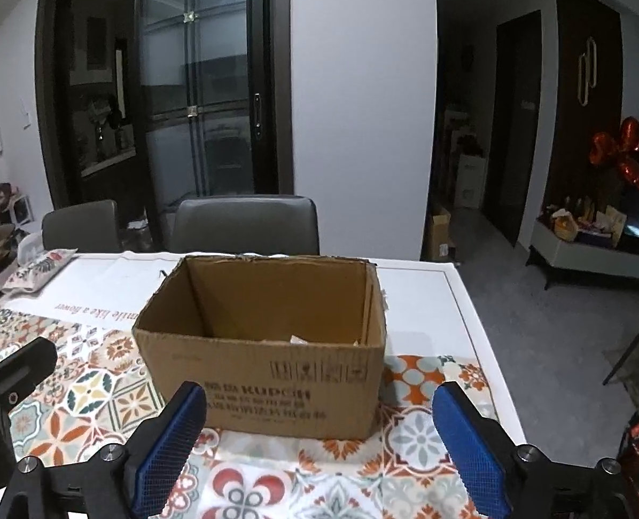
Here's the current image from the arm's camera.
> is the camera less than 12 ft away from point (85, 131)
Yes
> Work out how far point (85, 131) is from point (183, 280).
About 9.5 ft
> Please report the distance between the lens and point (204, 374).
About 0.9 ft
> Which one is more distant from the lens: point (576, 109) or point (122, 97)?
Point (122, 97)
